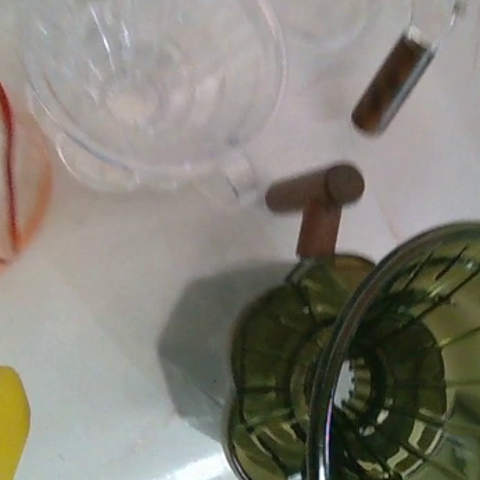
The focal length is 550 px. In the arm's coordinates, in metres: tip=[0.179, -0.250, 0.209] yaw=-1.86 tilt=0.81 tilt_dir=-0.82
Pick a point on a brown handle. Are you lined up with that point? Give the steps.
Brown handle: pixel (316, 199)
Spot straight below the gripper: (107, 346)
Gap right in the picture ~ 0.069 m
Gap up in the picture ~ 0.062 m
Picture right, in the arm's axes = (cos(yaw), sin(yaw)) = (cos(-1.86), sin(-1.86)) = (-0.285, -0.958)
Picture up, in the arm's axes = (-sin(yaw), cos(yaw)) = (0.958, -0.285)
Move = gap right * picture right + gap up * picture up = 0.069 * (-0.285, -0.958) + 0.062 * (0.958, -0.285) = (0.040, -0.084) m
Target = tip + move = (0.179, -0.250) + (0.040, -0.084) = (0.219, -0.334) m
Distance to move = sqrt(0.040**2 + (-0.084)**2) = 0.093 m
Lined up (within 0.02 m)? 0.093 >= 0.02, so no
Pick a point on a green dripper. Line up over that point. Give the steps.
Green dripper: pixel (457, 372)
Spot straight below the gripper: (107, 346)
Gap right in the picture ~ 0.102 m
Gap up in the picture ~ -0.007 m
Picture right, in the arm's axes = (cos(yaw), sin(yaw)) = (cos(-1.86), sin(-1.86)) = (-0.285, -0.958)
Picture up, in the arm's axes = (-sin(yaw), cos(yaw)) = (0.958, -0.285)
Move = gap right * picture right + gap up * picture up = 0.102 * (-0.285, -0.958) + (-0.007) * (0.958, -0.285) = (-0.036, -0.096) m
Target = tip + move = (0.179, -0.250) + (-0.036, -0.096) = (0.143, -0.346) m
Distance to move = sqrt((-0.036)**2 + (-0.096)**2) = 0.103 m
Already lined up (within 0.02 m)? 0.103 >= 0.02, so no
